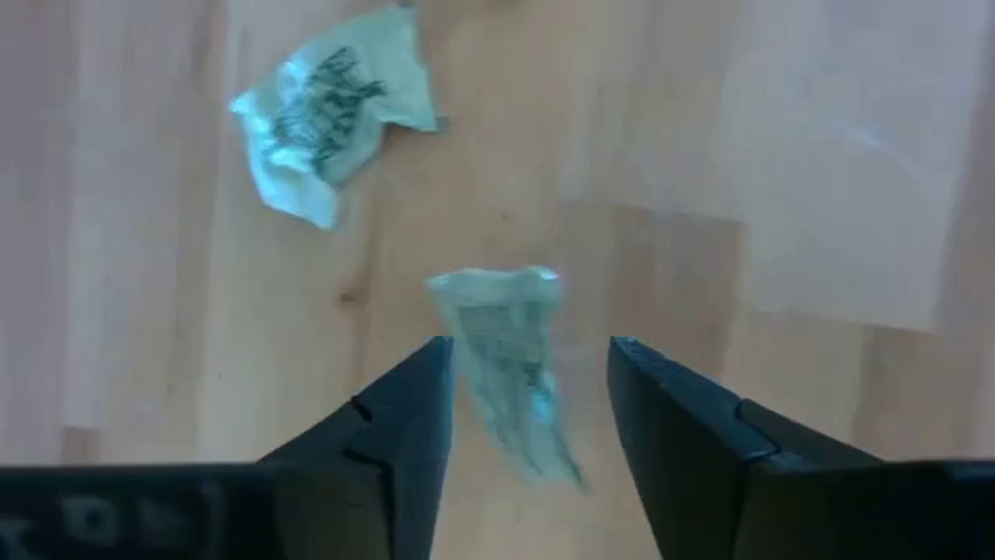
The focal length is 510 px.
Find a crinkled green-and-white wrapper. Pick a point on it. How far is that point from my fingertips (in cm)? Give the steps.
Where the fingertips would meet: pixel (544, 364), depth ≈ 10.9 cm
Crinkled green-and-white wrapper: pixel (350, 84), depth ≈ 12.0 cm
Forward = object depth − fingertip depth = 12.0 − 10.9 = 1.1 cm
Right of the fingertips ≈ -4.5 cm
Down from the fingertips ≈ -6.4 cm
Distance = √(forward² + right² + down²) = √(1.1² + (-4.5)² + (-6.4)²) = 7.9 cm
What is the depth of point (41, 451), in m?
0.144
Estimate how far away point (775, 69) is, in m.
0.112
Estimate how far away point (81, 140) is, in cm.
13.6
